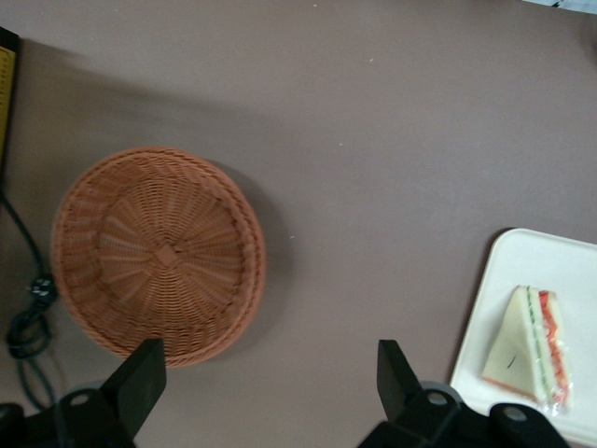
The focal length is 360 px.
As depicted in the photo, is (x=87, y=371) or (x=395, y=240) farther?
(x=87, y=371)

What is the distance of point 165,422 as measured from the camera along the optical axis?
0.559 metres

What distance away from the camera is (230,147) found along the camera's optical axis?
0.499 m

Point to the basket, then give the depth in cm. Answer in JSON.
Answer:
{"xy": [157, 253], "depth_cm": 50.8}

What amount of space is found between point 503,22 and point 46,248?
70.7 cm

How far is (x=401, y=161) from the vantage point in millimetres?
481

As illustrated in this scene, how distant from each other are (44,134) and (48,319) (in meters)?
0.280

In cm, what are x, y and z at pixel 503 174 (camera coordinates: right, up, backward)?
(26.4, 7.2, -47.0)

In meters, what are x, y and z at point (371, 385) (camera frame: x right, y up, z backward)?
(0.102, -0.227, -0.521)

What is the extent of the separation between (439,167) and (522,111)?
0.403 ft

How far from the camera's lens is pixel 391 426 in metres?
0.087

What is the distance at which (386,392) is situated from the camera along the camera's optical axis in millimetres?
131

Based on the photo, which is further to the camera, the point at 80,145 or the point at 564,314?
the point at 80,145

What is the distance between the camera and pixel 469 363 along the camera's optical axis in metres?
0.502

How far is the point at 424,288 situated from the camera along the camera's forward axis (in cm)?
49.8

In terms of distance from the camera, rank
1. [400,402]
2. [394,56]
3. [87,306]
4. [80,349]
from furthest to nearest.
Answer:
1. [80,349]
2. [87,306]
3. [394,56]
4. [400,402]

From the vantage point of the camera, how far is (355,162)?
0.486 meters

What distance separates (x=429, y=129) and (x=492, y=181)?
107 millimetres
